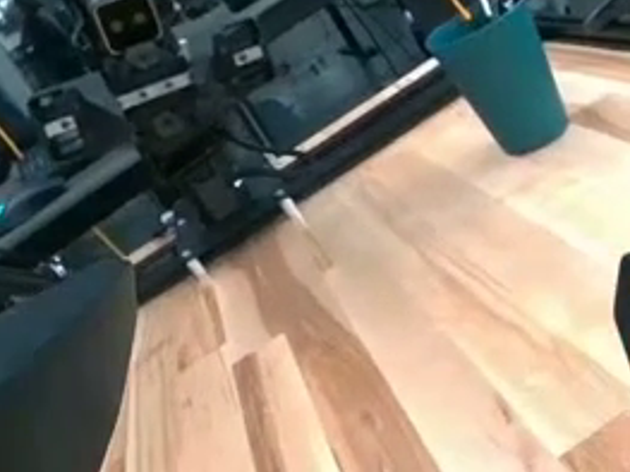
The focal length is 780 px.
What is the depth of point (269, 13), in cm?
121.3
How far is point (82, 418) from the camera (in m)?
0.087
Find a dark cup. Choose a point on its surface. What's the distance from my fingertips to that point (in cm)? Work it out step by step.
Where the fingertips would meet: pixel (392, 281), depth ≈ 10.9 cm
Dark cup: pixel (489, 53), depth ≈ 55.3 cm
Forward = object depth − fingertip depth = 55.3 − 10.9 = 44.4 cm
Right of the fingertips ≈ 11.3 cm
Down from the fingertips ≈ -8.7 cm
Distance = √(forward² + right² + down²) = √(44.4² + 11.3² + (-8.7)²) = 46.6 cm
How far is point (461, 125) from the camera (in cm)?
71.4
